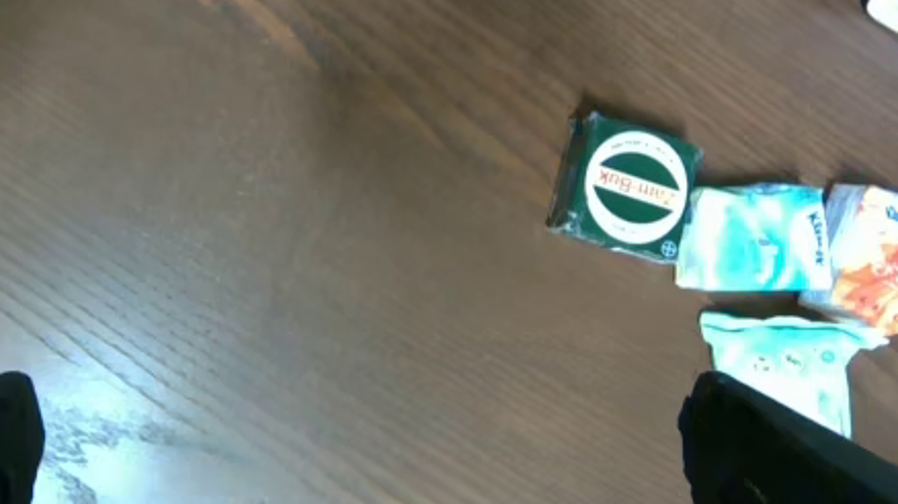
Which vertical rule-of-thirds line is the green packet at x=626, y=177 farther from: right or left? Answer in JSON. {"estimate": "left"}
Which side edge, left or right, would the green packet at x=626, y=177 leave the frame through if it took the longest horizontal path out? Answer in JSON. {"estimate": "left"}
